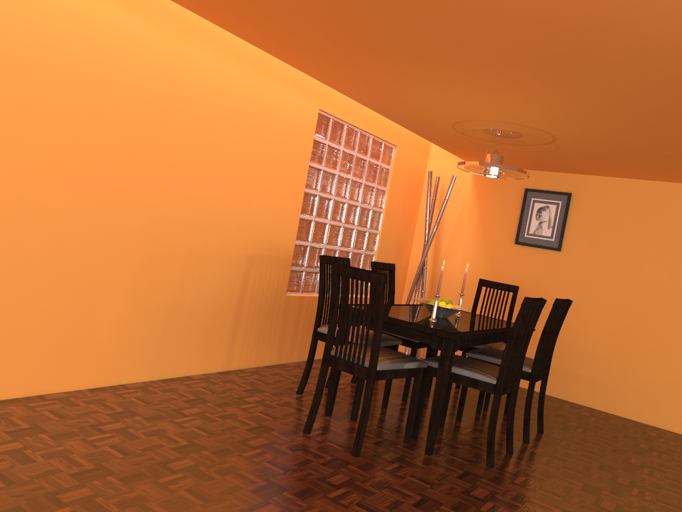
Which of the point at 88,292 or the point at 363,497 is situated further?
the point at 88,292

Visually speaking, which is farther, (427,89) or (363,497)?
(427,89)

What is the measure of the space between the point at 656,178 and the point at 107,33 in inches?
142

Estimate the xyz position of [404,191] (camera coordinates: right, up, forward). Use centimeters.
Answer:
(54, 54, 500)

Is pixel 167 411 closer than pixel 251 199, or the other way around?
pixel 167 411

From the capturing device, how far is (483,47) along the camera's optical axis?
7.25 ft

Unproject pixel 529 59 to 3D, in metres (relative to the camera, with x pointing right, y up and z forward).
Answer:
(0.72, 0.75, 2.25)

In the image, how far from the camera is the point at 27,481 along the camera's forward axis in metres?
1.84

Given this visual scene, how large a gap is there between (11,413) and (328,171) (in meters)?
2.44

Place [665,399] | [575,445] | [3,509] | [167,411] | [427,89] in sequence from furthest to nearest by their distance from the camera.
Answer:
1. [665,399]
2. [575,445]
3. [427,89]
4. [167,411]
5. [3,509]

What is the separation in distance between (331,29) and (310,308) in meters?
2.24

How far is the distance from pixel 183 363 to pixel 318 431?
935 millimetres

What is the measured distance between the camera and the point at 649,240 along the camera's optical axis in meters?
4.25

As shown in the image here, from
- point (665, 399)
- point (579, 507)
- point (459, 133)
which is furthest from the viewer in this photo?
point (665, 399)

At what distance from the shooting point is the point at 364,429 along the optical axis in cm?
257

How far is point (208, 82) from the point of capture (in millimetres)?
3078

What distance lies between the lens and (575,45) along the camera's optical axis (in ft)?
6.69

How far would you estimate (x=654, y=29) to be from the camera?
180 centimetres

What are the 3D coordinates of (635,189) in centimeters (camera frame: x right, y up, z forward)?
(216, 48, 432)

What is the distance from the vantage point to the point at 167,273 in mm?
3066

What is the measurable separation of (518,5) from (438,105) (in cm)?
139

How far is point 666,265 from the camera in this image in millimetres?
4178

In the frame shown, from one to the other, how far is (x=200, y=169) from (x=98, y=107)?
655mm
